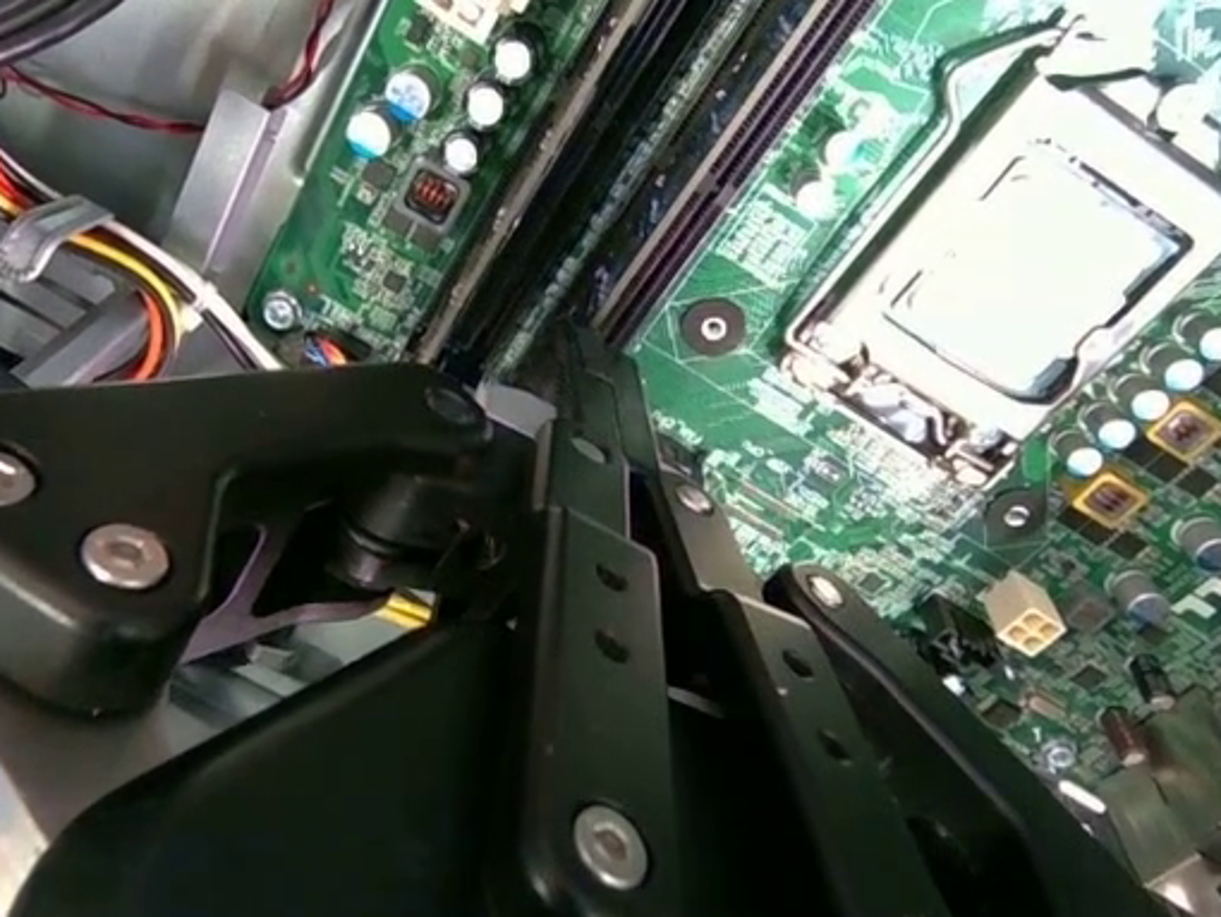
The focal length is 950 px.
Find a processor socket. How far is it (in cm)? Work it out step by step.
Position in the image: (1049, 228)
Opposite edges: (897, 437), (1133, 121)
Size in pixels = √((1133 − 897)² + (437 − 121)²) = 394 px
True size ≈ 6.6 cm
Distance = focal length × true size / size in pixels = 950 × 6.6 / 394 = 15.9 cm
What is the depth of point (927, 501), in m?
0.195
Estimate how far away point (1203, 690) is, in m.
0.208
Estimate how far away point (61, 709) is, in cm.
7.2
